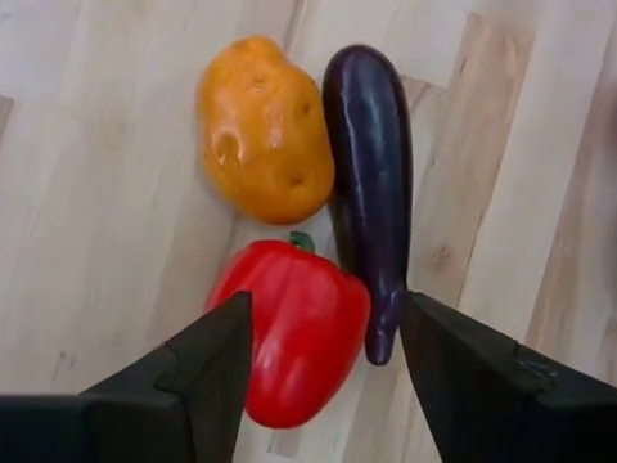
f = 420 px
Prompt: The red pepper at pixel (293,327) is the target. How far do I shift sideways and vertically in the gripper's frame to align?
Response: 0.9 centimetres left, then 3.6 centimetres down

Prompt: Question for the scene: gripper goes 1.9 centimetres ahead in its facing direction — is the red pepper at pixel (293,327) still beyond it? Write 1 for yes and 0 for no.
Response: 1

